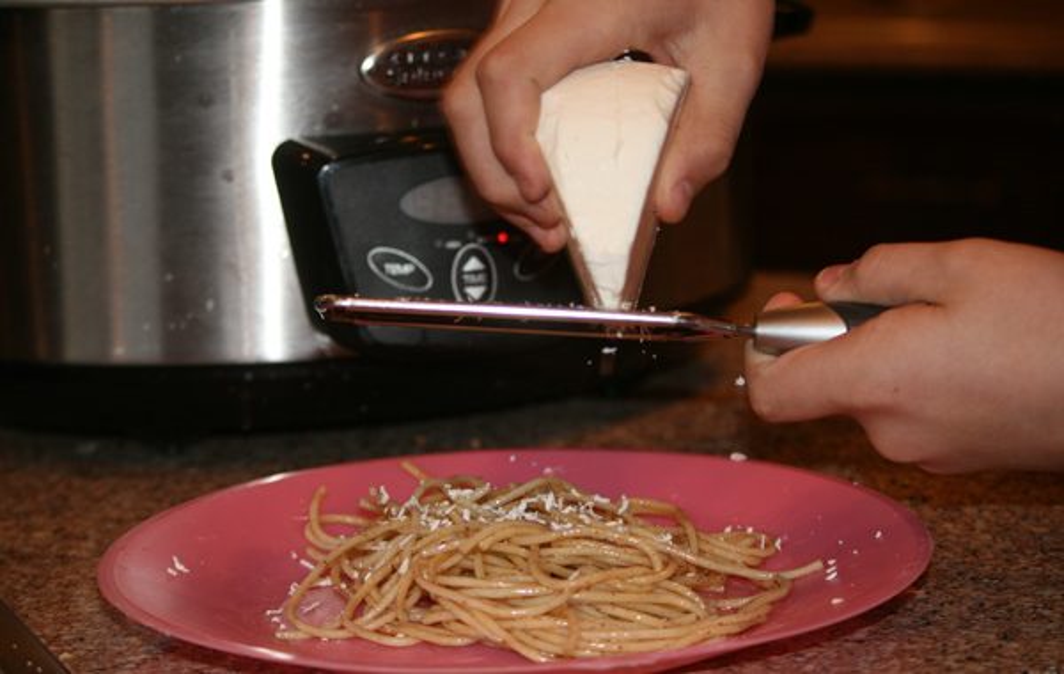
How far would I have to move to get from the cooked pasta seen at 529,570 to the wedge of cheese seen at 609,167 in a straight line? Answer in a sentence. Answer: distance from the cooked pasta seen at 529,570 to the wedge of cheese seen at 609,167 is roughly 5.4 inches
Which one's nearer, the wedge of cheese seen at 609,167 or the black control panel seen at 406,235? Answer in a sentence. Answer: Between the wedge of cheese seen at 609,167 and the black control panel seen at 406,235, the one that comes first in depth is the wedge of cheese.
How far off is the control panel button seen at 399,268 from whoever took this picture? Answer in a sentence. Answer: The camera depth at the control panel button seen at 399,268 is 37.5 inches.
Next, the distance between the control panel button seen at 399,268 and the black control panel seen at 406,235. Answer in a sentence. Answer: The control panel button seen at 399,268 and the black control panel seen at 406,235 are 0.5 inches apart.
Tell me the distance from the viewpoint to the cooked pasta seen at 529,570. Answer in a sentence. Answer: As far as I can tell, the cooked pasta seen at 529,570 is 33.6 inches from the camera.
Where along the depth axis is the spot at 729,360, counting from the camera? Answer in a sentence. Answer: The spot at 729,360 sits 46.6 inches from the camera.
